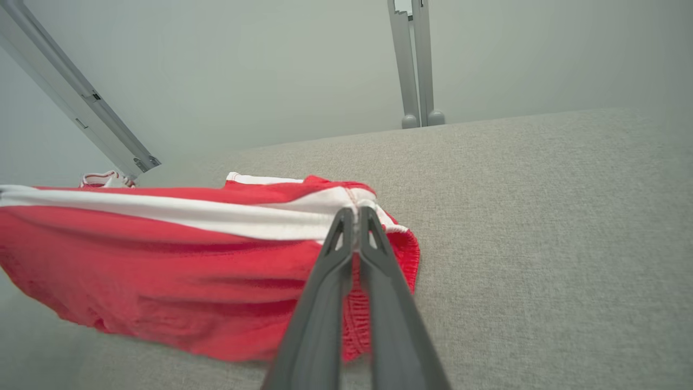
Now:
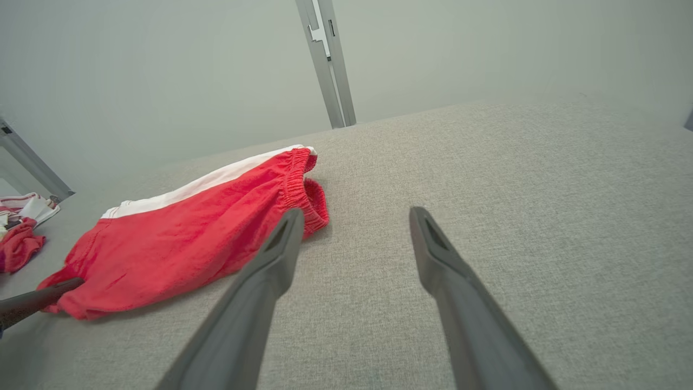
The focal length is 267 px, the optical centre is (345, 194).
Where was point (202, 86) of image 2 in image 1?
[271, 64]
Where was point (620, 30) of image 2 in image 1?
out of view
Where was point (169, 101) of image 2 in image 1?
[238, 77]
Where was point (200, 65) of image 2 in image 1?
[270, 40]
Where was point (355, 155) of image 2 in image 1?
[444, 183]
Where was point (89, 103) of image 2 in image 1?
[165, 75]
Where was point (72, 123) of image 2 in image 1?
[151, 94]
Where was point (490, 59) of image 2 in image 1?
[625, 44]
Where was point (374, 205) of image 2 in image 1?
[470, 272]
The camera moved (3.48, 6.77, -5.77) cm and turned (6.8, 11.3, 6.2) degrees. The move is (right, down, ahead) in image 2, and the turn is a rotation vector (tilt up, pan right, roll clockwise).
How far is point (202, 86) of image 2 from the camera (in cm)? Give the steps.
Same point in image 1: (271, 64)
Lens distortion: small
Corrected for the turn = (271, 64) rotated by (-6.8, -11.3, -6.2) degrees = (203, 104)
Parallax in y = 104 - 86 = 18 px
Pixels from centre = 104 - 194 = -90 px
Depth = (focal length * move down - pixels from centre * move ahead) / parallax = (267 * 6.77 - (-90) * (-5.77)) / 18 = (1807.59 - 519.3) / 18 = 1288.29 / 18 = 71.6 cm
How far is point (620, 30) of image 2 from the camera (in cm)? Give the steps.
Same point in image 1: out of view, so can't triangulate
Estimated depth ~ 61.1 cm
